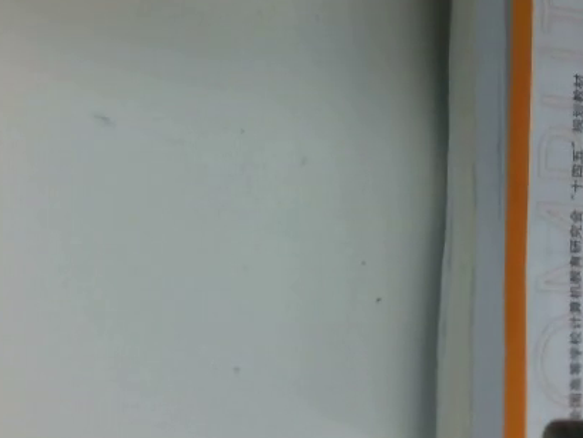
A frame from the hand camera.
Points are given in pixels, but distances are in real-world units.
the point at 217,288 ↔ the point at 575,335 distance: 11 cm
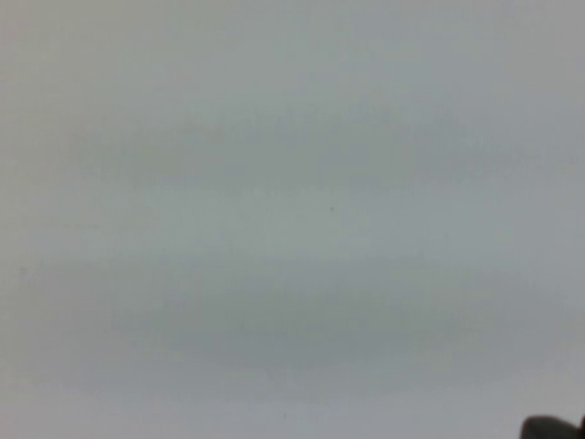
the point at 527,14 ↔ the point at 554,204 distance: 15 cm
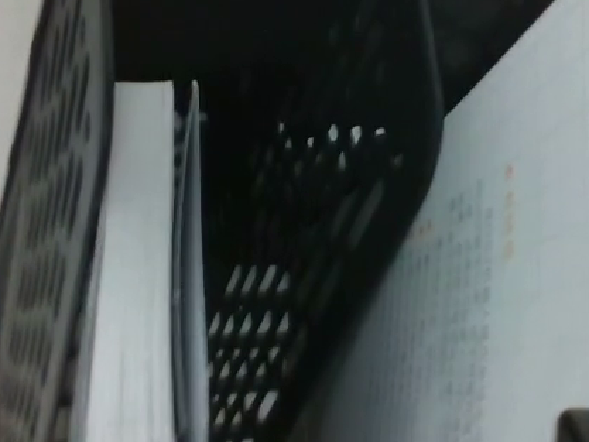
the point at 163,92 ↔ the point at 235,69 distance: 15 cm
